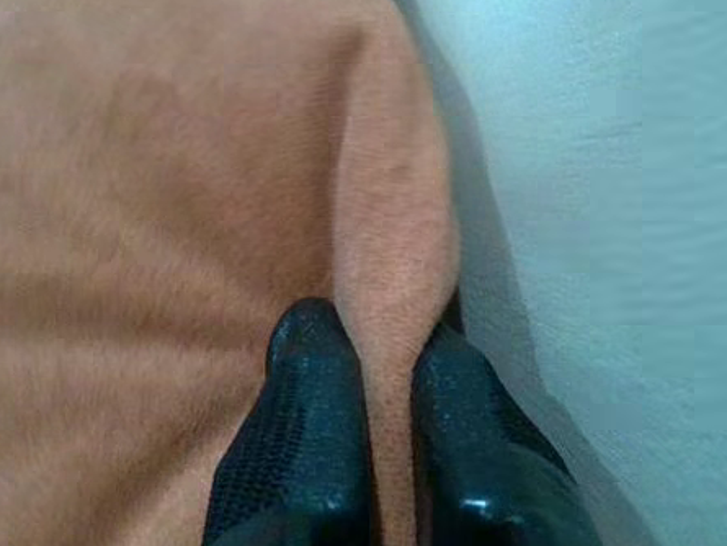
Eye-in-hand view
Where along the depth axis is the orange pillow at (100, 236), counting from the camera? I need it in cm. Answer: Approximately 9.7 cm.
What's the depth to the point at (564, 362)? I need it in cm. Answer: Approximately 10.1 cm.
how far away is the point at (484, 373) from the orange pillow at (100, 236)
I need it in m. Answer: Approximately 0.059 m.
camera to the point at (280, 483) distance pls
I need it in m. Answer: Approximately 0.062 m.
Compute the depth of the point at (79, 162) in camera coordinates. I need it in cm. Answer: Approximately 9.9 cm.
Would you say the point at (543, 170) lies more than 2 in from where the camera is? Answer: Yes.
